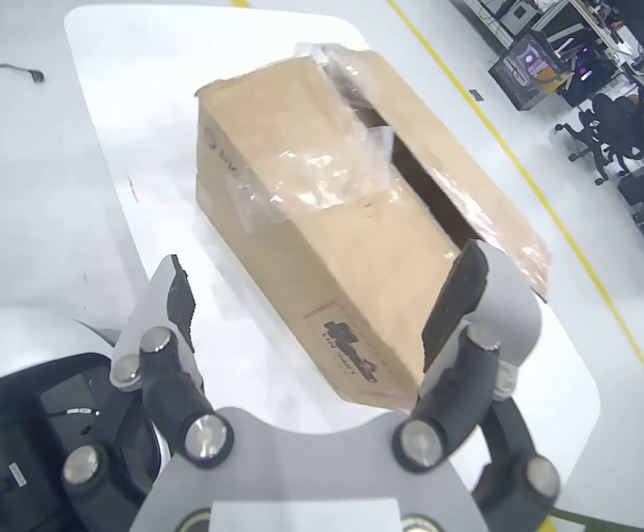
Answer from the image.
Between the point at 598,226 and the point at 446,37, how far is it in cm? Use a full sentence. A string stretched from the point at 446,37 to the point at 598,226 would measure 214.2 cm.
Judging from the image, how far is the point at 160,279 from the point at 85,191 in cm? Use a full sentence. As the crow flies, the point at 160,279 to the point at 85,191 is 98.8 cm.
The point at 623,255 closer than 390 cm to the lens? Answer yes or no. yes
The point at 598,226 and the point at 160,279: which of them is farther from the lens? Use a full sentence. Given the point at 598,226 and the point at 160,279, the farther one from the lens is the point at 598,226.
